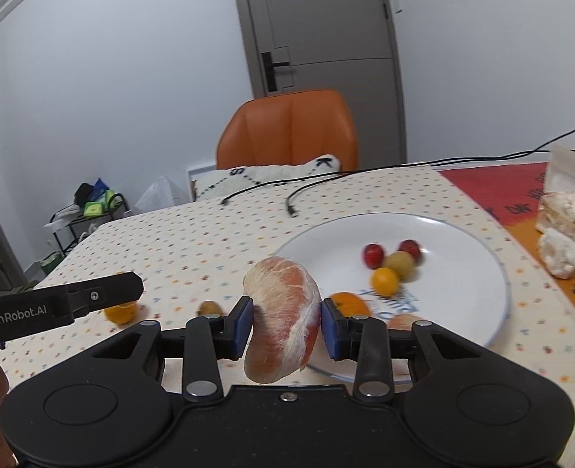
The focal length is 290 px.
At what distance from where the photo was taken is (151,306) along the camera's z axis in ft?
0.965

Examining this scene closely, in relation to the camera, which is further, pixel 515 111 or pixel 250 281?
pixel 515 111

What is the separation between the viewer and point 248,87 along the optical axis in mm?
1527

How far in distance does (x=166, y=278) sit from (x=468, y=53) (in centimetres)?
120.9

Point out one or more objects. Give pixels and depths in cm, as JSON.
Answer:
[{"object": "peeled pomelo segment", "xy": [282, 320], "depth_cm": 12.5}]

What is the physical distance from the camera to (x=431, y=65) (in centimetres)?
111.4

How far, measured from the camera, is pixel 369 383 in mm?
59

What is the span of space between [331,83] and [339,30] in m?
0.333

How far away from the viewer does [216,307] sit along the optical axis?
249 mm

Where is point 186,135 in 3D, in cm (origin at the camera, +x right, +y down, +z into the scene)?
(-60.8, -59.1, 163.4)

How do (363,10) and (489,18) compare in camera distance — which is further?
(363,10)

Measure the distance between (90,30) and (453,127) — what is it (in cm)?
217.7

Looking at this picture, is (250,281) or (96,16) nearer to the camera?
(250,281)

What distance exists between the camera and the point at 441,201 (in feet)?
1.280

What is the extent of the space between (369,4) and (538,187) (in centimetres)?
153.4

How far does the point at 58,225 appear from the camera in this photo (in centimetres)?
159.3

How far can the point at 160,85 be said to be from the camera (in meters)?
1.474

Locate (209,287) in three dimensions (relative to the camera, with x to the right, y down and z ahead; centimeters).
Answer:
(-8.5, 5.8, 31.0)
